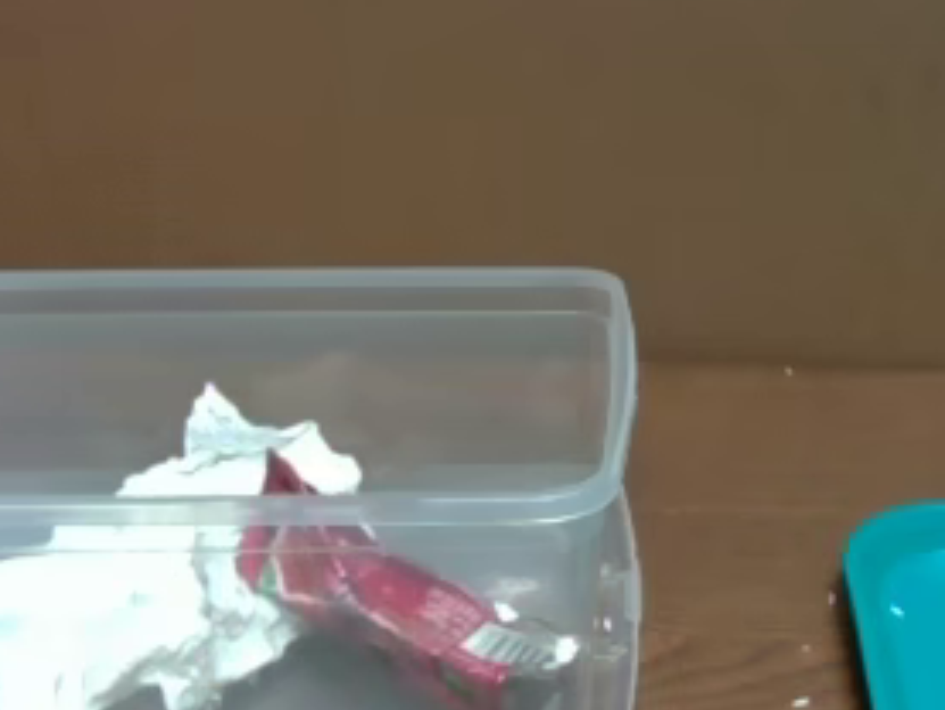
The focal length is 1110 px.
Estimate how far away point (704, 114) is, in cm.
55.6
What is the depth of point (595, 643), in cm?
32.0
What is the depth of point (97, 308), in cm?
43.6
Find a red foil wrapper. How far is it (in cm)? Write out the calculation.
Pixel: (475, 660)
Opposite edges: (250, 525), (552, 698)
Apparent span = √((552 - 250)² + (698 - 525)²) = 348 px
Real span ≈ 9.9 cm
Distance = focal length · real span / apparent span = 1110 · 9.9 / 348 = 31.6 cm
